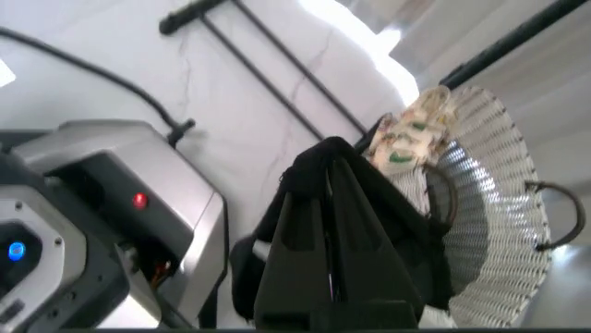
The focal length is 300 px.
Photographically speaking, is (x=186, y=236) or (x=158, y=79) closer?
(x=186, y=236)

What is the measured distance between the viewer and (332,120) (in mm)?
1066

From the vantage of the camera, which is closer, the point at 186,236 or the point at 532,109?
the point at 186,236

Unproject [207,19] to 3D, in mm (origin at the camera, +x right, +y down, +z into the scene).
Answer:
(-296, -498, 1023)

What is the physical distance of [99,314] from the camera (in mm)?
341

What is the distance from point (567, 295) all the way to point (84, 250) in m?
1.476

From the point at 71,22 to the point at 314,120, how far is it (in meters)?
0.816

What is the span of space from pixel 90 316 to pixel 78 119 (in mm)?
695

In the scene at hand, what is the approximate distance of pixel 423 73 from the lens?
1.055m

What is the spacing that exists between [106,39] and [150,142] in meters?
0.513

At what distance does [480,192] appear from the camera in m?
0.770

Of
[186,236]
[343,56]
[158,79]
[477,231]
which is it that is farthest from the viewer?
[343,56]

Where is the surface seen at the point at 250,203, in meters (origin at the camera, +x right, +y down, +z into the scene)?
(-0.132, 0.121, 0.923)

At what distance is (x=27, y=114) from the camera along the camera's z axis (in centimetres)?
82.7

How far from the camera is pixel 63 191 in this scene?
0.387 m

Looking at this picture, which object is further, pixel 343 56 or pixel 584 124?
pixel 343 56

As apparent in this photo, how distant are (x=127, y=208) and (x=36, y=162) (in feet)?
0.566

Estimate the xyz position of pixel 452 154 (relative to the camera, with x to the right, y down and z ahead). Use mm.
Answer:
(439, -29, 821)

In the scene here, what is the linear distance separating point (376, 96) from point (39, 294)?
1.081m

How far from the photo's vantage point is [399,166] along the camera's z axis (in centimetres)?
57.3

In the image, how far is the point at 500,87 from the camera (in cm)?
91.2

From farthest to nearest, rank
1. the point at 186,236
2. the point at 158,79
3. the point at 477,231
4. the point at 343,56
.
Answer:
the point at 343,56, the point at 158,79, the point at 477,231, the point at 186,236

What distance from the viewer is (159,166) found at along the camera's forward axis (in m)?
0.635
